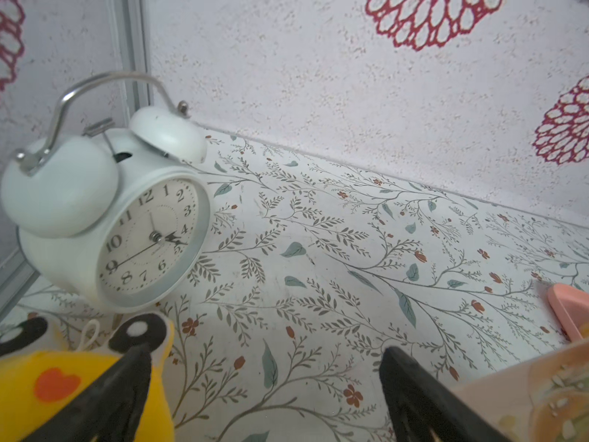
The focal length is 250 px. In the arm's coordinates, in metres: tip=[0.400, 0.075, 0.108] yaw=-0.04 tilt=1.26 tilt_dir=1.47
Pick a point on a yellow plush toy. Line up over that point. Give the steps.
Yellow plush toy: pixel (22, 384)
Spot straight below the gripper: (231, 418)
Error right in the image ~ -0.091 m
Error up in the image ~ -0.004 m
Image right, in the arm's axes = (cos(yaw), sin(yaw)) = (cos(-0.04), sin(-0.04)) = (0.999, -0.040)
Image up, in the arm's axes = (-sin(yaw), cos(yaw)) = (0.040, 0.999)
Move = error right * image right + error up * image up = -0.091 * (0.999, -0.040) + (-0.004) * (0.040, 0.999) = (-0.091, 0.000) m
Target = tip + move = (0.400, 0.075) + (-0.091, 0.000) = (0.309, 0.075) m
Distance to move = sqrt((-0.091)**2 + 0.000**2) = 0.091 m
Lined up before the move (within 0.02 m)? 0.091 >= 0.02, so no
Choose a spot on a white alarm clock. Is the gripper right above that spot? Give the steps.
White alarm clock: pixel (108, 203)
Spot straight below the gripper: (231, 418)
Error right in the image ~ -0.079 m
Error up in the image ~ 0.062 m
Image right, in the arm's axes = (cos(yaw), sin(yaw)) = (cos(-0.04), sin(-0.04)) = (0.999, -0.040)
Image up, in the arm's axes = (-sin(yaw), cos(yaw)) = (0.040, 0.999)
Move = error right * image right + error up * image up = -0.079 * (0.999, -0.040) + 0.062 * (0.040, 0.999) = (-0.076, 0.065) m
Target = tip + move = (0.400, 0.075) + (-0.076, 0.065) = (0.324, 0.140) m
Distance to move = sqrt((-0.076)**2 + 0.065**2) = 0.100 m
Lined up (within 0.02 m)? 0.100 >= 0.02, so no
